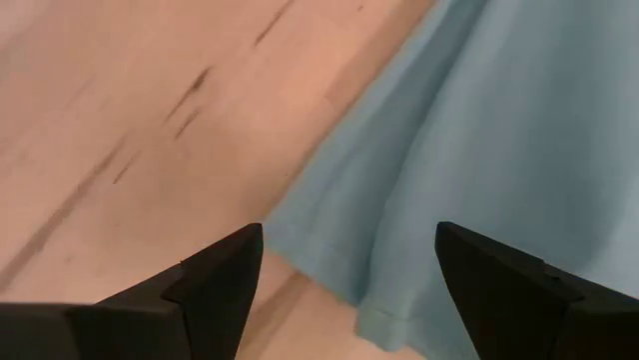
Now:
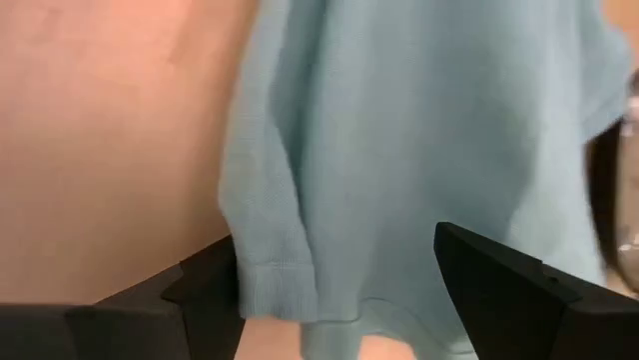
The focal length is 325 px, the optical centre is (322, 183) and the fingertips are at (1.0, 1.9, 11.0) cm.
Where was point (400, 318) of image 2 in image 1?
[445, 346]
